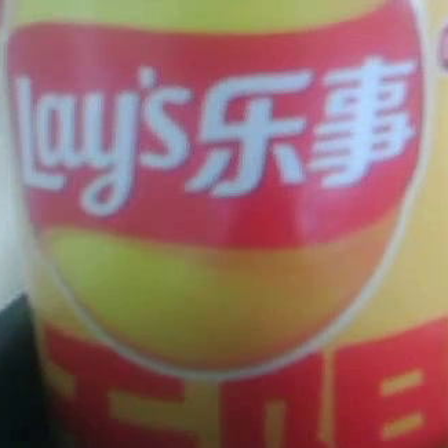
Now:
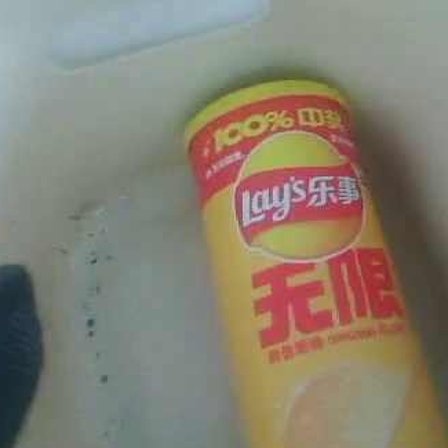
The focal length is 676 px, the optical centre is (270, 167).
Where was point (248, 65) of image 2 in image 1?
hidden
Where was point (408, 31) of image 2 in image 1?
hidden
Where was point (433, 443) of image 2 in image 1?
out of view
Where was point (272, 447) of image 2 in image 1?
out of view
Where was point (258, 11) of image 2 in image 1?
hidden
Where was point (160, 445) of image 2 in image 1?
out of view
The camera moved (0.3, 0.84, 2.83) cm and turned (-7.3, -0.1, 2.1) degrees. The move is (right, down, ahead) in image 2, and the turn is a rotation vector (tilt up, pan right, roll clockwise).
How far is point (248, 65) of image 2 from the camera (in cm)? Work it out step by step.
Same point in image 1: hidden, so can't triangulate
Depth ~ 26.8 cm
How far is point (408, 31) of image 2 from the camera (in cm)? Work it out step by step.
Same point in image 1: hidden, so can't triangulate
Depth ~ 21.0 cm
